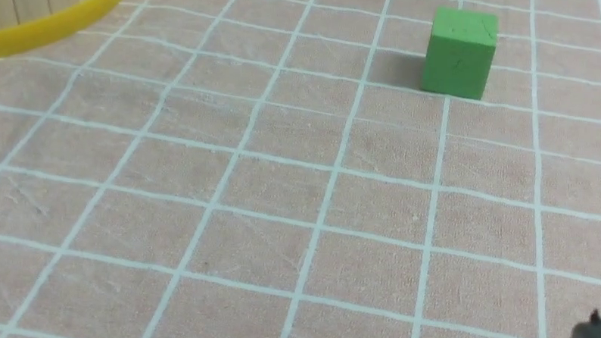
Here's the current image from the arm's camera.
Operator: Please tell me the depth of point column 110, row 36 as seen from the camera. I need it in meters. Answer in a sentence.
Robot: The depth of point column 110, row 36 is 0.407 m.
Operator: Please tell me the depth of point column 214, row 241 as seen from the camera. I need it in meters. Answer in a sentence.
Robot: The depth of point column 214, row 241 is 0.288 m.
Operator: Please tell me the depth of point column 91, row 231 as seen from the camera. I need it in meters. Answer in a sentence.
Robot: The depth of point column 91, row 231 is 0.291 m.
